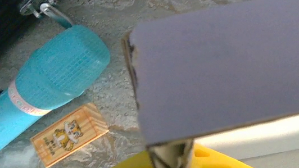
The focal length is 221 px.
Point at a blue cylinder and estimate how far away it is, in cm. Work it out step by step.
Location: (50, 75)
Opposite edges: (25, 62), (56, 108)
Apparent size = √((56 − 25)² + (108 − 62)²) = 55 px
Actual size ≈ 4.0 cm
Distance = focal length × actual size / apparent size = 221 × 4.0 / 55 = 16.1 cm
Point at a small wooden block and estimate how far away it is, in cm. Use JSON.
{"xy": [69, 133], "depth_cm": 17.9}
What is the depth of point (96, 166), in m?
0.191
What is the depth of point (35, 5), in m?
0.162
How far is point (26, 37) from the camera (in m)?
0.199
